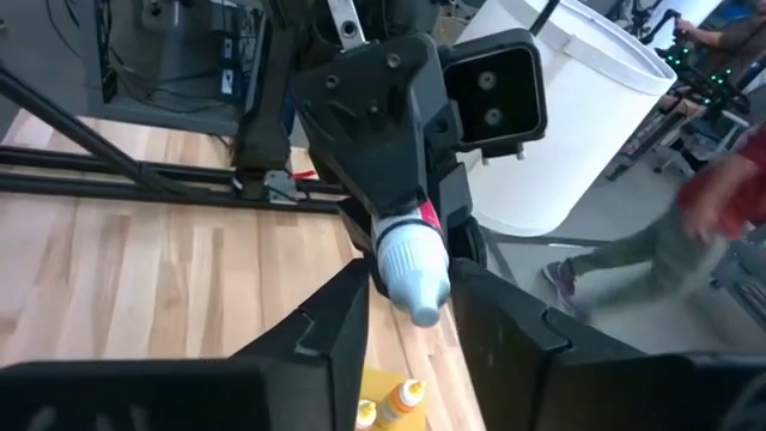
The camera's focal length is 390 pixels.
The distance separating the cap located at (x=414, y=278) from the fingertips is 1 inch.
